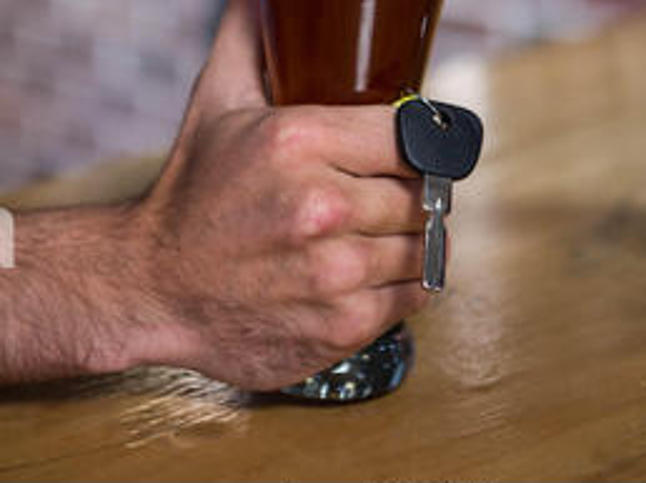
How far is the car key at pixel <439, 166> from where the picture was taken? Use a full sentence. The car key at pixel <439, 166> has a depth from the camera of 789 millimeters.
